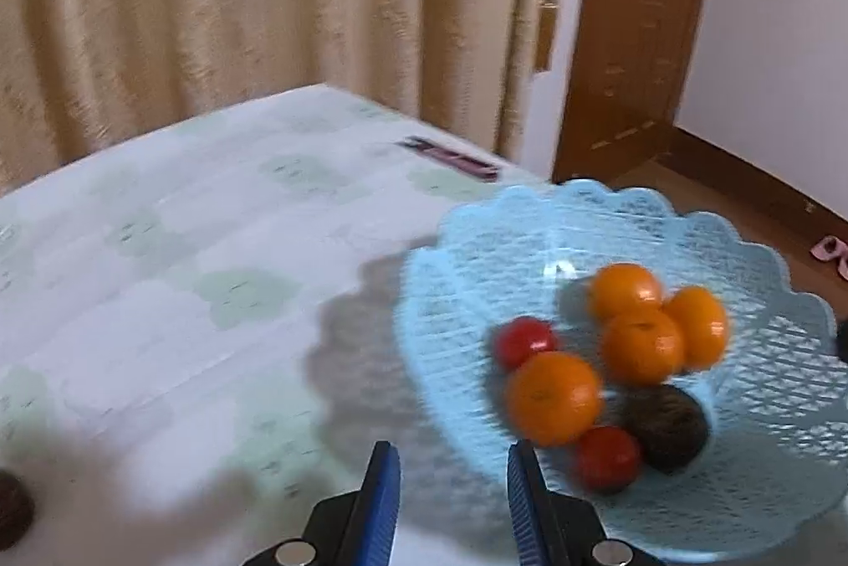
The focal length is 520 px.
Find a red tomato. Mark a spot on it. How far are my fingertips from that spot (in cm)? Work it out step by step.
Where the fingertips would meet: at (451, 459), depth ~ 13.1 cm
Red tomato: at (525, 337), depth ~ 23.1 cm
Forward = object depth - fingertip depth = 23.1 - 13.1 = 10.0 cm
Right of the fingertips ~ 3.3 cm
Down from the fingertips ~ -2.9 cm
Distance = sqrt(forward**2 + right**2 + down**2) = sqrt(10.0**2 + 3.3**2 + (-2.9)**2) = 10.9 cm
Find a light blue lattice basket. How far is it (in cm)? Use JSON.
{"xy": [785, 439], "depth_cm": 19.8}
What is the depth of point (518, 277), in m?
0.27
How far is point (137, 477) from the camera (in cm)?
18.8
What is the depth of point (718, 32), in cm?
180.5
